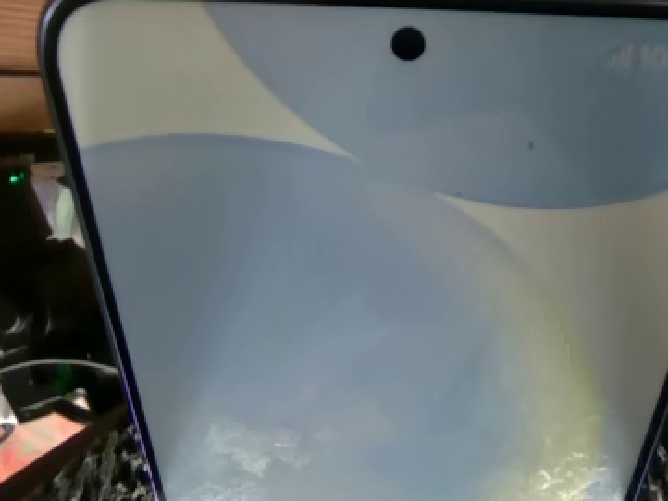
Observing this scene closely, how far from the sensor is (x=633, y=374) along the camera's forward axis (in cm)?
7.5

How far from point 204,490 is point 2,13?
29.6 centimetres

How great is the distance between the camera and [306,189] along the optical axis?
2.68 inches

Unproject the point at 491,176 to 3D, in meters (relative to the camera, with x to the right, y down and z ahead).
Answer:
(0.017, -0.008, 0.064)

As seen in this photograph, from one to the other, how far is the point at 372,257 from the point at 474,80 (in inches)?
0.94

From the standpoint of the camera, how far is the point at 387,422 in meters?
0.085

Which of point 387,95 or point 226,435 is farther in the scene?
point 226,435

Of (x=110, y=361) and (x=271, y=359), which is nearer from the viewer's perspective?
(x=271, y=359)

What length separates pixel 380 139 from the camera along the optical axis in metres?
0.064

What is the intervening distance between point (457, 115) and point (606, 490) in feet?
0.206

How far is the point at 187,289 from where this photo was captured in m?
0.076

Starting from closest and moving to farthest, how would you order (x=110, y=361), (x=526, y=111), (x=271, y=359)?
(x=526, y=111) < (x=271, y=359) < (x=110, y=361)

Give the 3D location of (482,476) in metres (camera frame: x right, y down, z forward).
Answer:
(0.022, 0.034, 0.089)

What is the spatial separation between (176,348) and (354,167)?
0.114ft

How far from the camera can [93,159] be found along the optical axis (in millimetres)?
70

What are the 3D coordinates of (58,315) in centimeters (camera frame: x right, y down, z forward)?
(-20.5, 4.8, 48.3)

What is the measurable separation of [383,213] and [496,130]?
16mm

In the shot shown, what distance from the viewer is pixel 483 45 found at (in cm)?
5.8

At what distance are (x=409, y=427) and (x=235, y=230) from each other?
0.123ft

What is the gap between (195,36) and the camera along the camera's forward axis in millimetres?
62

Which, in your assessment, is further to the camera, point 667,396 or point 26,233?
point 26,233

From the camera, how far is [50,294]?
481 millimetres

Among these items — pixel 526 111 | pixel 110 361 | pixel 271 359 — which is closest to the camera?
pixel 526 111
